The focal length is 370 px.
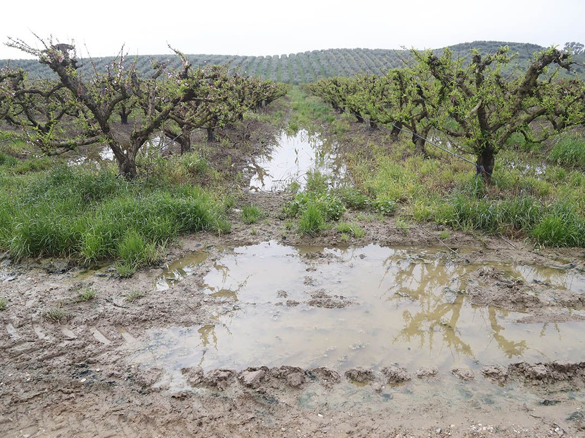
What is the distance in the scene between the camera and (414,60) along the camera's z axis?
10.3 meters

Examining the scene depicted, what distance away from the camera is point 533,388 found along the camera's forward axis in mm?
3340

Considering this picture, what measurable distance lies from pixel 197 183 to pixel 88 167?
2.95 metres

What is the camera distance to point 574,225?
6.16m

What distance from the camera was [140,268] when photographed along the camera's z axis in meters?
5.56

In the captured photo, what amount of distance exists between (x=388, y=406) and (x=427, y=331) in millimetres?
1266

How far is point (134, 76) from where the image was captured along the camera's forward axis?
8950 mm

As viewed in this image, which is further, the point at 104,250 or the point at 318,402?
the point at 104,250

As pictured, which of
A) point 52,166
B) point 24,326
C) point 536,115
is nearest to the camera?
point 24,326

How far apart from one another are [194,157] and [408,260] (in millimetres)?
6448

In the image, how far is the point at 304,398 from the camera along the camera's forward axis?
3274 millimetres

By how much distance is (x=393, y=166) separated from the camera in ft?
32.9

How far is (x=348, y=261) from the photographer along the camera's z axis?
19.2ft

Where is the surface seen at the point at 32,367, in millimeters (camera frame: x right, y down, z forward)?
(-2481, 1422, 3608)

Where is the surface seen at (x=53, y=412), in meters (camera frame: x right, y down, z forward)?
(-1.97, 1.60, 3.11)

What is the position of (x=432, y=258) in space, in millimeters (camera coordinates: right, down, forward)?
(2236, 634, 5879)

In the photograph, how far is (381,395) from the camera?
3.29 metres

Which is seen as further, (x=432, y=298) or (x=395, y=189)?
(x=395, y=189)

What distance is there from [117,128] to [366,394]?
52.7 ft

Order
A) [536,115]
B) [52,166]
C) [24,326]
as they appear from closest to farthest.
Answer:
[24,326], [536,115], [52,166]

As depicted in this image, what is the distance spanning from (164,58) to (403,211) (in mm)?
56285

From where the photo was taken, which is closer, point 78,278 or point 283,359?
point 283,359

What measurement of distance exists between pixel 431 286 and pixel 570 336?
63.7 inches
